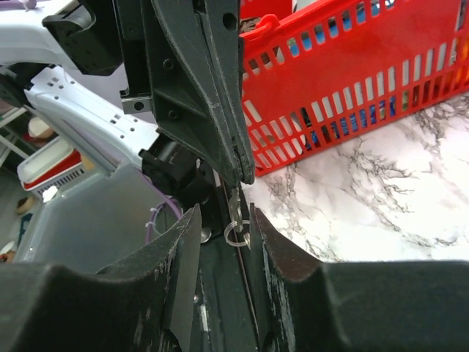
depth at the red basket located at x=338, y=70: 35.6 centimetres
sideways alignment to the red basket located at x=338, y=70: Right 13.5 centimetres
